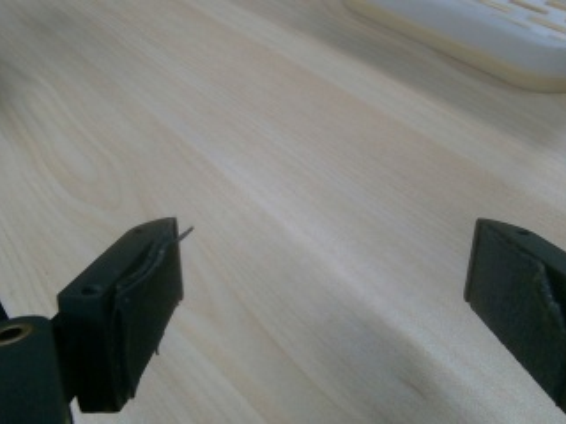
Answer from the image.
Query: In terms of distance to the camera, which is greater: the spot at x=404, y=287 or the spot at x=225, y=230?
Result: The spot at x=225, y=230
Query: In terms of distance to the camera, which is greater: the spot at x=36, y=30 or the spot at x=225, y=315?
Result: The spot at x=36, y=30
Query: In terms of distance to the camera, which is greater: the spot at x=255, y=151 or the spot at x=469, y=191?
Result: The spot at x=255, y=151
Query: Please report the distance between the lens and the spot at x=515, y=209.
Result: Around 15.5 centimeters
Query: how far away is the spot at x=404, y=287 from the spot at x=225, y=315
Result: Around 6.9 centimeters
